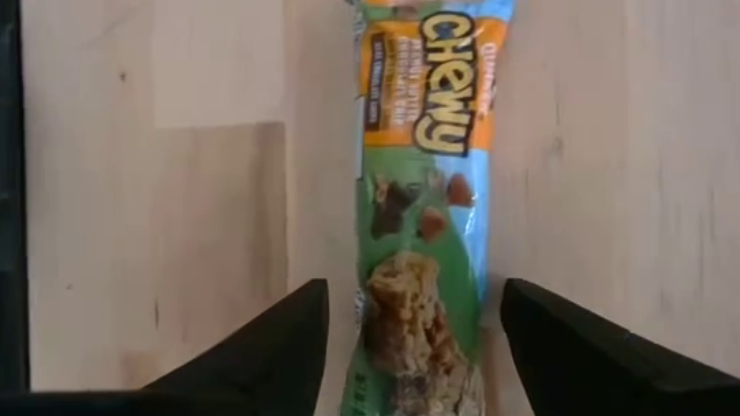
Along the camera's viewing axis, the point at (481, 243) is 0.096 m out.
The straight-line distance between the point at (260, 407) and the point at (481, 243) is 0.057 m.
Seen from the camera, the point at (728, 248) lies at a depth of 0.097 m.
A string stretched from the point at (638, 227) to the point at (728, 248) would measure 0.020 m.
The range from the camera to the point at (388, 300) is 0.096 m.
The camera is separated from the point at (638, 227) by 0.101 m.
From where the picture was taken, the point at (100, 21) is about 0.133 m away.
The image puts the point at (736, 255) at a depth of 0.097 m.
